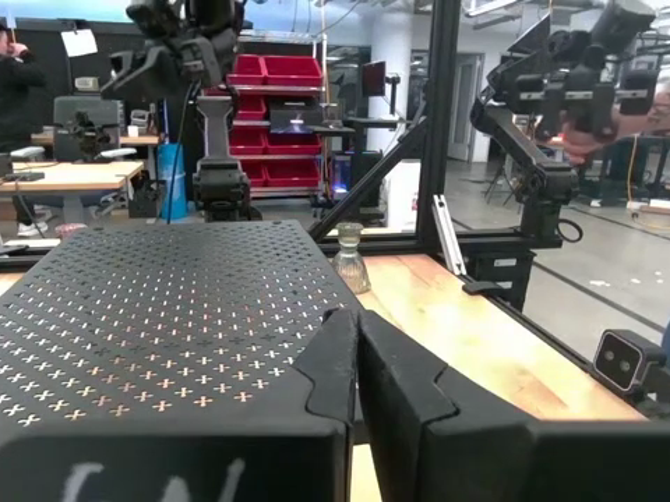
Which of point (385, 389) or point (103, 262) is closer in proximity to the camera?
point (385, 389)

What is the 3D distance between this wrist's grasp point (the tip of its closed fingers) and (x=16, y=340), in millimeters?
197

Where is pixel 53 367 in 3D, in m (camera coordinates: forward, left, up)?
(0.196, 0.127, -0.052)

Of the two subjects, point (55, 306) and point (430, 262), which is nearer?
point (55, 306)

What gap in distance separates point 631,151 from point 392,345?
5.64 m

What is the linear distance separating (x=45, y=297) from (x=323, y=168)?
459.0 cm

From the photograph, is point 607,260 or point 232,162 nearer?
point 232,162

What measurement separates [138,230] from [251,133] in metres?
4.30

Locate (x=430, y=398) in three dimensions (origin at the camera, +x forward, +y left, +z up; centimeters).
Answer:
(6.4, -1.3, -2.1)

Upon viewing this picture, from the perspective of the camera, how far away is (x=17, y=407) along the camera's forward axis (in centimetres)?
16.7

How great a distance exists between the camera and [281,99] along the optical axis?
435.7 cm

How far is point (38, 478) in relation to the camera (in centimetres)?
3.4

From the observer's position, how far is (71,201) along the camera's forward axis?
222.5 cm

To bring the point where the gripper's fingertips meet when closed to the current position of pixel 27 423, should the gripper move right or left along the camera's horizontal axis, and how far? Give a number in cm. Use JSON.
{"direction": "left", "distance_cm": 11.9}

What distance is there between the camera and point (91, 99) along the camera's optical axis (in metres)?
3.17

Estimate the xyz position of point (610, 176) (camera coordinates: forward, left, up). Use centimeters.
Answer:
(482.1, -287.9, 78.1)

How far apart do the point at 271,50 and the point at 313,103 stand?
70.2cm

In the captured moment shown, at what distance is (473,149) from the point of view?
4.79 meters

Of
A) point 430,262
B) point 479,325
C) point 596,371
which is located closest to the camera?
point 596,371

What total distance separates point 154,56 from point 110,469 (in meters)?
0.58

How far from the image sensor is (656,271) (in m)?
3.21

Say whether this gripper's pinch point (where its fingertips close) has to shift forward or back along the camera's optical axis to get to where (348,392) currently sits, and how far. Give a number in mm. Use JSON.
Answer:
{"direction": "back", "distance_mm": 43}

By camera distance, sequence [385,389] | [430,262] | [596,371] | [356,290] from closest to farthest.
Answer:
1. [385,389]
2. [596,371]
3. [356,290]
4. [430,262]

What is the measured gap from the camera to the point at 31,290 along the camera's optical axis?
0.885ft

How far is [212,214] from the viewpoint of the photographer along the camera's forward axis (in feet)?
2.36

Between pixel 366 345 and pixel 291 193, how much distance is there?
4812 millimetres

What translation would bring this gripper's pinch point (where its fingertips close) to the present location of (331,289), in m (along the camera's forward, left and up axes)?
(0.182, 0.008, -0.005)
